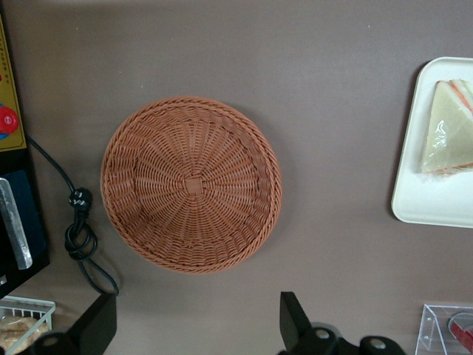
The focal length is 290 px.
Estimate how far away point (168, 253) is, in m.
0.502
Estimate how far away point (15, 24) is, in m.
0.473
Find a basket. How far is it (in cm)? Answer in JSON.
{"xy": [192, 184], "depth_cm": 49.7}
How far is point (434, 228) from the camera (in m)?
0.500
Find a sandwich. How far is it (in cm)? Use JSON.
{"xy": [446, 129], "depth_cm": 45.6}
